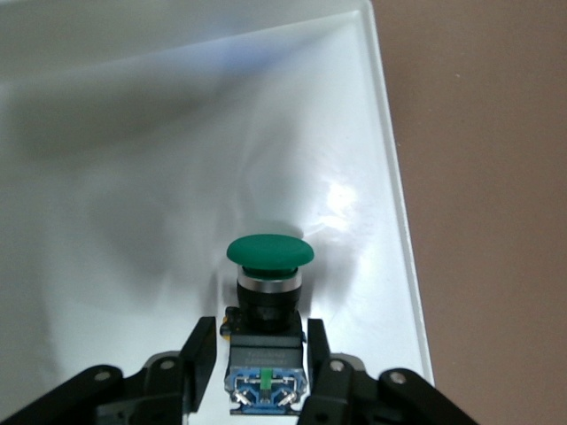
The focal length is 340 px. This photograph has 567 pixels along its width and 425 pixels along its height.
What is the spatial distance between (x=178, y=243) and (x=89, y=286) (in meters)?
0.054

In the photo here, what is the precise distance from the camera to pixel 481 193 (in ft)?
0.831

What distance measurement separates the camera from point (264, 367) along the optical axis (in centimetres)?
14.4

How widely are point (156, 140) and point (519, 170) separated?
0.252m

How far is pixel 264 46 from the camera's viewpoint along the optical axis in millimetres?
171

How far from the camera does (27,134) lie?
0.566 feet

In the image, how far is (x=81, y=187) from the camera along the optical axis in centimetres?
17.7

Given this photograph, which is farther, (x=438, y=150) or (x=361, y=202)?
(x=438, y=150)

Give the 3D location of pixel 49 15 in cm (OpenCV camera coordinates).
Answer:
(-11.6, -9.8, 16.7)

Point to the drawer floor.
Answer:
(159, 194)

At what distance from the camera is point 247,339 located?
0.473 feet

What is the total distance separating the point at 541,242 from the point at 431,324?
0.345 ft

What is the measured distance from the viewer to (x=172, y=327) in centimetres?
18.7

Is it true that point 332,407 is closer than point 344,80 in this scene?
Yes

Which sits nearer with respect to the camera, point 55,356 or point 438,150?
point 55,356

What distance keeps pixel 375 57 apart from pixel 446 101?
9.6 centimetres

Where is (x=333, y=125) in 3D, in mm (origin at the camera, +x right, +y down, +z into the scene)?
(25, -46, 178)

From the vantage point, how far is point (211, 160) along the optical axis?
0.178 m
